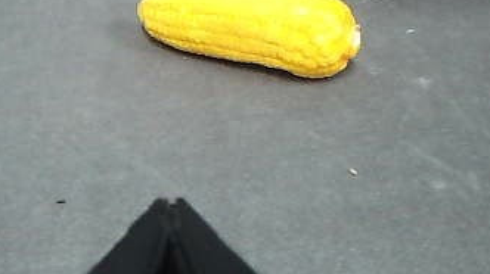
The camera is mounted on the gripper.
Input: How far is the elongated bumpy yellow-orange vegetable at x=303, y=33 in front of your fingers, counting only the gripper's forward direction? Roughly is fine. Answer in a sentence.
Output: The forward distance from the fingertips along the gripper's pointing direction to the elongated bumpy yellow-orange vegetable is 23cm.
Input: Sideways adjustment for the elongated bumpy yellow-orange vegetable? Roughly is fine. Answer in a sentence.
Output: The lateral offset of the elongated bumpy yellow-orange vegetable from the gripper fingertips is 7cm right.
